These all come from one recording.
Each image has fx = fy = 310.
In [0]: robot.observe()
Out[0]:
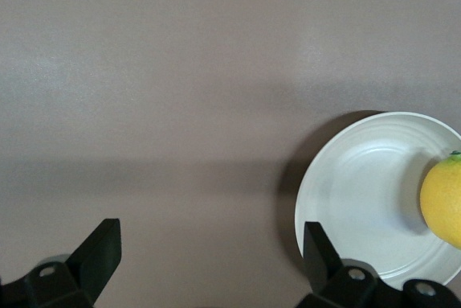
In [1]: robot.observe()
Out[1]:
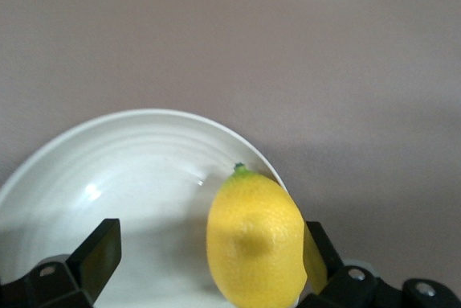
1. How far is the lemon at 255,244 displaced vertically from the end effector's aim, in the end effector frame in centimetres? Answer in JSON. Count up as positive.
{"up_cm": -0.6}
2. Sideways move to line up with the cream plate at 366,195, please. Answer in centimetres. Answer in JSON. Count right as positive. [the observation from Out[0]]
{"right_cm": 14.8}
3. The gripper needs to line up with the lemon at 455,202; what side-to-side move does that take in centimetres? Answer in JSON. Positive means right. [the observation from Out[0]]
{"right_cm": 20.9}
